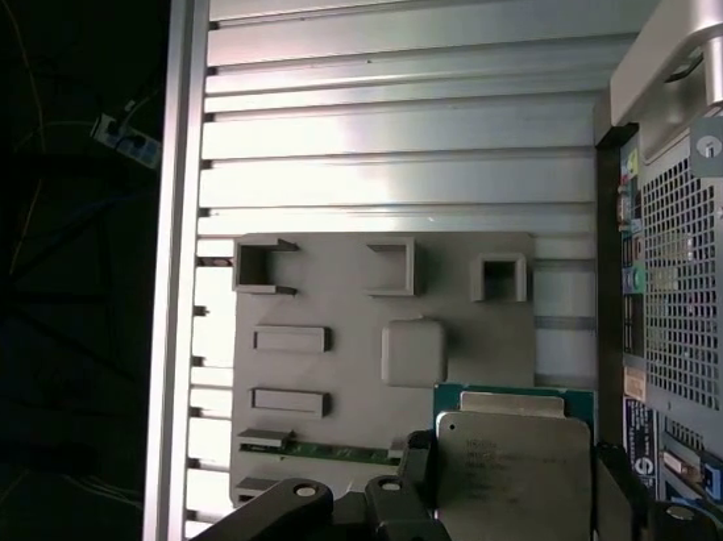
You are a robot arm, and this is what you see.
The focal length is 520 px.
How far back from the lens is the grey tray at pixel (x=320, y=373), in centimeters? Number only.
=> 37.8
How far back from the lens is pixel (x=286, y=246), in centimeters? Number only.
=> 37.3
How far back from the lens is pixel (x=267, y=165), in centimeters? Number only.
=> 40.8
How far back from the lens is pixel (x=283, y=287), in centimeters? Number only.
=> 36.3
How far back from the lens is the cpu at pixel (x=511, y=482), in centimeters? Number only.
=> 15.3
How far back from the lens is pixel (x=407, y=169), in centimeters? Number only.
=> 38.5
